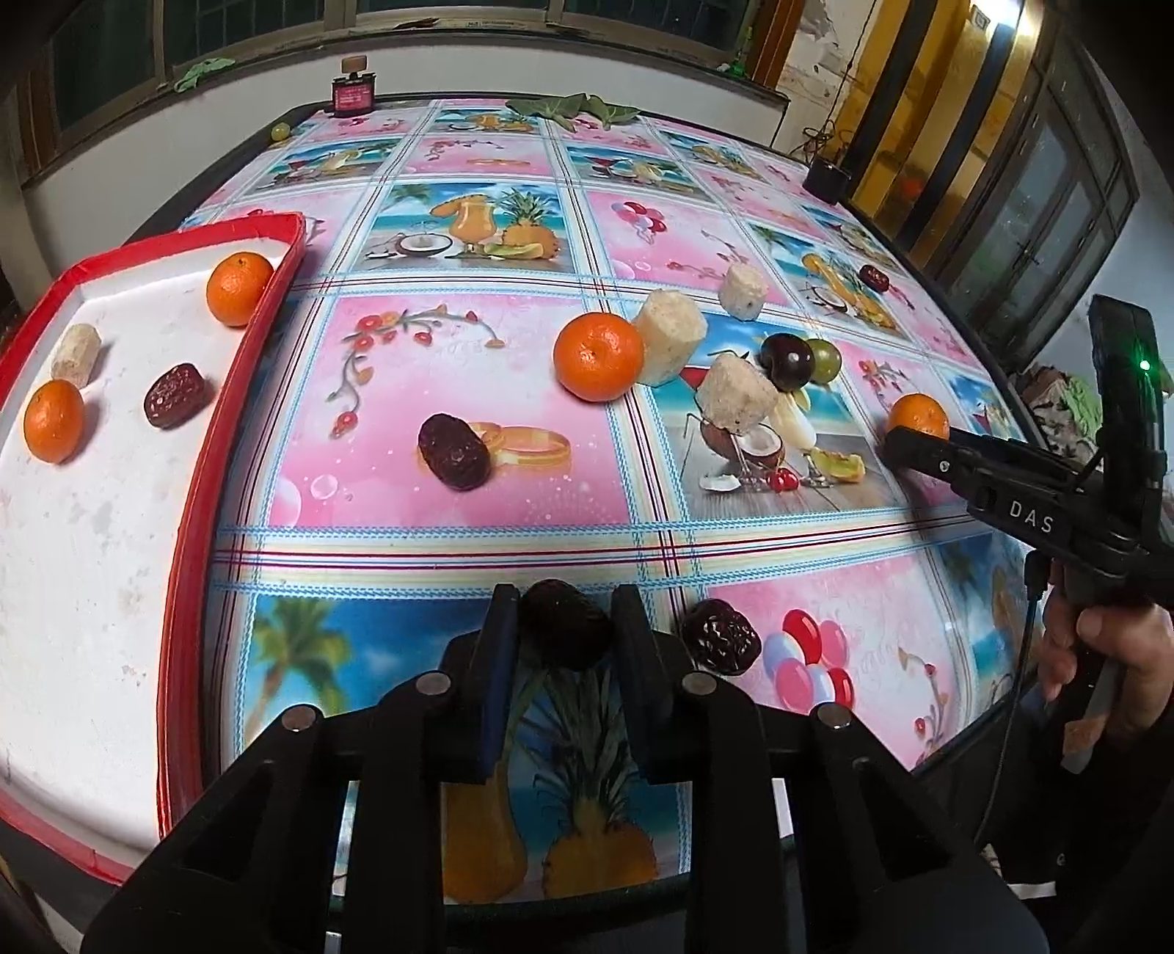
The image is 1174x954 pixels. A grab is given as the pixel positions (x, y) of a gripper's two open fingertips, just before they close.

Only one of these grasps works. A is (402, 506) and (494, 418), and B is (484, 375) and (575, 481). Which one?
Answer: A

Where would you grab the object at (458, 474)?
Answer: [[401, 492], [499, 432]]

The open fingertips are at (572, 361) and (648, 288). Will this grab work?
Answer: No

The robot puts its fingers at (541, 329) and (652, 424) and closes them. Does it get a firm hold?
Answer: Yes

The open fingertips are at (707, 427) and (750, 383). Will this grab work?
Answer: Yes

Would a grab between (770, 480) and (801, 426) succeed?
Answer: No

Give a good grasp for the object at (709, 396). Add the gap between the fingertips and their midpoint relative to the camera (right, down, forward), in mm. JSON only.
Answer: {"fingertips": [[720, 349], [736, 473]], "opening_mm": 74, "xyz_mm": [71, -34, 185]}

